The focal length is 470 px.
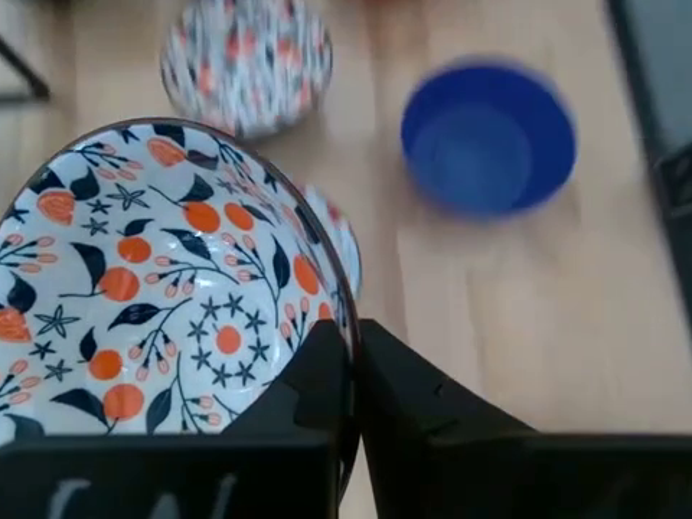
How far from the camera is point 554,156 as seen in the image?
1.162 ft

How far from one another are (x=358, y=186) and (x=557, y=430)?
227 mm

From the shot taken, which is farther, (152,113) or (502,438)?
(152,113)

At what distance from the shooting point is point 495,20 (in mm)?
418

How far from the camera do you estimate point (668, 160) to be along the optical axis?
0.368m

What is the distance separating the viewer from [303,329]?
13.8 centimetres

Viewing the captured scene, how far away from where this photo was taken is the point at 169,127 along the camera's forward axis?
11.5 centimetres

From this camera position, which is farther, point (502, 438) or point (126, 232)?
point (126, 232)

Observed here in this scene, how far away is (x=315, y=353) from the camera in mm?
84

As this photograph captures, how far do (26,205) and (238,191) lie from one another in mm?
62

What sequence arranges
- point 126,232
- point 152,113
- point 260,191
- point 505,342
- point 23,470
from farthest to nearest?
point 152,113 > point 505,342 > point 126,232 > point 260,191 > point 23,470

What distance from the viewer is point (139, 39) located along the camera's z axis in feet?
1.305

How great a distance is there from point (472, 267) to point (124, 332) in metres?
0.272

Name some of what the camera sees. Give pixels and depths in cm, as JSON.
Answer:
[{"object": "white floral mini bowl", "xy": [144, 274], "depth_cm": 14.7}]

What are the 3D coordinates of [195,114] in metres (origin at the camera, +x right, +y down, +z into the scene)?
(-0.114, -0.109, 0.345)

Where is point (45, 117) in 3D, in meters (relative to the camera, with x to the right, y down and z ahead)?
(-0.255, -0.121, 0.375)

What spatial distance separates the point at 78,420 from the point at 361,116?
0.316 m

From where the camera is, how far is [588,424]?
33.7cm
